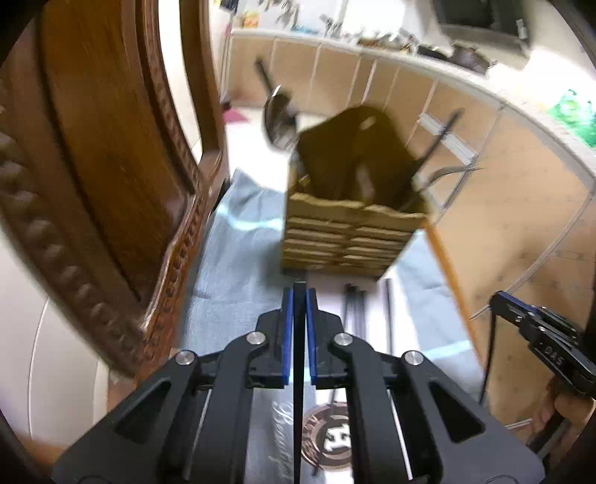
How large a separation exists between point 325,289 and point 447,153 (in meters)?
0.774

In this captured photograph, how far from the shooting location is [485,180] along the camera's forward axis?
532 millimetres

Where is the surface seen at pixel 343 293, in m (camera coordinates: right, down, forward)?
(0.057, 0.071, 0.278)

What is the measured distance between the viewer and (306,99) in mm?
1811

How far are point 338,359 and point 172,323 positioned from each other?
5.30 inches

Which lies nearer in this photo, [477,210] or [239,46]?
[477,210]

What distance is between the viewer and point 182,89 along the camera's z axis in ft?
2.825

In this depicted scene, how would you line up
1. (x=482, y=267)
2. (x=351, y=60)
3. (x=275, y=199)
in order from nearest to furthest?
(x=275, y=199), (x=482, y=267), (x=351, y=60)

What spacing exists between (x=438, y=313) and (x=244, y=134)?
5.137 ft

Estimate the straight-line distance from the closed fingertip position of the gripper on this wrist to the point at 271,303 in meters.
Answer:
0.140

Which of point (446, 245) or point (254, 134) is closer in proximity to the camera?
point (446, 245)

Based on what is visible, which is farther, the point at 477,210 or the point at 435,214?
the point at 435,214

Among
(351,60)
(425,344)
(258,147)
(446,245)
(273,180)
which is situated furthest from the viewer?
(351,60)

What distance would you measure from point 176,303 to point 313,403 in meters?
0.165

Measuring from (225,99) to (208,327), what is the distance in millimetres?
1877

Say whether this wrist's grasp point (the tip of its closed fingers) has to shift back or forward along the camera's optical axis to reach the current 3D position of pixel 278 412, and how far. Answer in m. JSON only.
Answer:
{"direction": "forward", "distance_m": 0.046}

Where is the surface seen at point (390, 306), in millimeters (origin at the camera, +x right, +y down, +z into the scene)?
(121, 93, 273)

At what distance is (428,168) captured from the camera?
81.8 cm

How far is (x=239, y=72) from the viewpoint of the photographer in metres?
1.574

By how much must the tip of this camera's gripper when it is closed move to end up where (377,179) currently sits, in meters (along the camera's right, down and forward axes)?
(0.079, -0.092, 0.083)

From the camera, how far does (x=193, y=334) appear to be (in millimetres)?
209

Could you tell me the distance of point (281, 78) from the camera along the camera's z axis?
1.641m

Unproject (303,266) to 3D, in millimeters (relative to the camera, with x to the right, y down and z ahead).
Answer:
(6, 36, 276)

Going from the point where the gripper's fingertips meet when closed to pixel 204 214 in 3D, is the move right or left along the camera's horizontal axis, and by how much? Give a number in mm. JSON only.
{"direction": "left", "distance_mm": 91}

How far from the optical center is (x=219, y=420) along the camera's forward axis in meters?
0.040

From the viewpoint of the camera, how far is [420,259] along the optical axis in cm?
32.3

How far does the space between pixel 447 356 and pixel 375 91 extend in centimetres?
160.6
